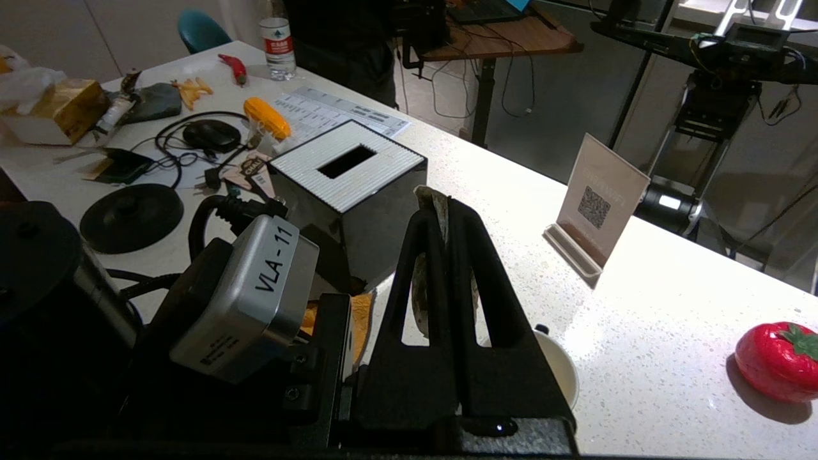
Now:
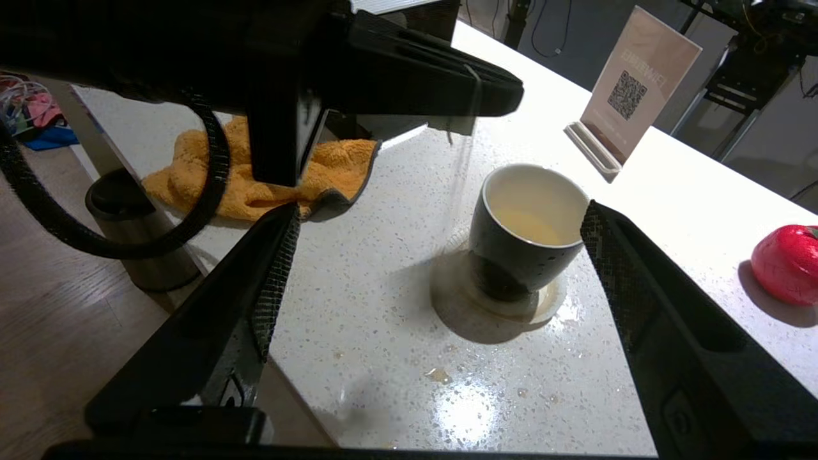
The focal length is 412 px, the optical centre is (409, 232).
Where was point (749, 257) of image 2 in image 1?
[734, 352]
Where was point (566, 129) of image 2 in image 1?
[544, 234]
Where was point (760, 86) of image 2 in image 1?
[725, 116]
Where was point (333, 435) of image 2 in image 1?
out of view
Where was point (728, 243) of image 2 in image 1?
[712, 338]
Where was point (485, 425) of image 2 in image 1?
out of view
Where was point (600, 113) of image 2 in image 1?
[572, 219]
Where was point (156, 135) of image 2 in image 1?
hidden
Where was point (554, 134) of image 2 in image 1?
[534, 242]
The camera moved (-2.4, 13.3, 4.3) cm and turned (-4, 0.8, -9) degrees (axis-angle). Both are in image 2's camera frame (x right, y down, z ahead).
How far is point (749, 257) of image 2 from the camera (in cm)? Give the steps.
Match in image 1: (734, 352)
Lens distortion: small
With the camera's turn undone = (734, 352) rotated by (4, -0.8, 9) degrees = (698, 367)
Disparity in y = 367 - 257 = 110 px
Pixels from centre = 367 - 232 = 135 px
Depth = (focal length * move down - pixels from centre * move ahead) / disparity = (412 * 13.3 - 135 * 4.3) / 110 = (5479.6 - 580.5) / 110 = 4899.1 / 110 = 44.5 cm
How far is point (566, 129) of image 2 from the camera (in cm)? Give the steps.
Match in image 1: (544, 234)
Lens distortion: small
With the camera's turn undone = (544, 234) rotated by (4, -0.8, 9) degrees = (538, 226)
Disparity in y = 226 - 129 = 97 px
Pixels from centre = 226 - 232 = -6 px
Depth = (focal length * move down - pixels from centre * move ahead) / disparity = (412 * 13.3 - (-6) * 4.3) / 97 = (5479.6 - (-25.8)) / 97 = 5505.4 / 97 = 56.8 cm
